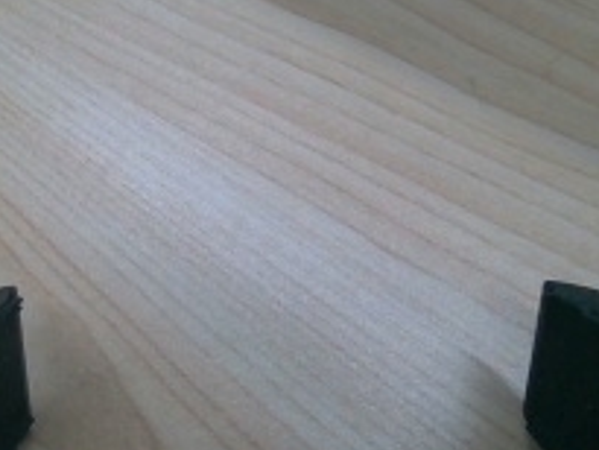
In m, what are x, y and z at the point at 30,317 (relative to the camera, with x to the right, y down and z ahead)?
(-0.046, 0.016, 0.104)

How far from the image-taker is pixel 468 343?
0.111 meters

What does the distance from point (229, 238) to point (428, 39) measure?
7.0 cm

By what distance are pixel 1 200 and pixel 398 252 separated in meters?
0.075

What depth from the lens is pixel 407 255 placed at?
0.391ft

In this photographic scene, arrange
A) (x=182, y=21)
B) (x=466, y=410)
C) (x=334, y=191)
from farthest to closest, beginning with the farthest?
(x=182, y=21) → (x=334, y=191) → (x=466, y=410)

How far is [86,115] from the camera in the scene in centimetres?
12.9

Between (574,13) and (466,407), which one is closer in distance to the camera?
(466,407)

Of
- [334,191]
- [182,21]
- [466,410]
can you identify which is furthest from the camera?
[182,21]

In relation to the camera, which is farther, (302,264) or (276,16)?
(276,16)

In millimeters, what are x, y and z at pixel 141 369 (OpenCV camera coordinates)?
(-26, 24, 101)

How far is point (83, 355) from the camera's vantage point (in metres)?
0.101

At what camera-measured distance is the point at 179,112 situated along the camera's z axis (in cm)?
13.2

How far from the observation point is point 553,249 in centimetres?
12.3

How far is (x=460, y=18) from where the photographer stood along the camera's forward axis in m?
0.156

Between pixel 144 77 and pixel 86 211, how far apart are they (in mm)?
36

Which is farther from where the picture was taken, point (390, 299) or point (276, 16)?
point (276, 16)

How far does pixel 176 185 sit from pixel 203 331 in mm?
31

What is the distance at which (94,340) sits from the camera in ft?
0.338

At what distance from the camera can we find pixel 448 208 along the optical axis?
0.413 ft

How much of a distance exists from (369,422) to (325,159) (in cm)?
5.3

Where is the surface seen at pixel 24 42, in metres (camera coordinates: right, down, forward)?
(-0.061, -0.041, 0.139)
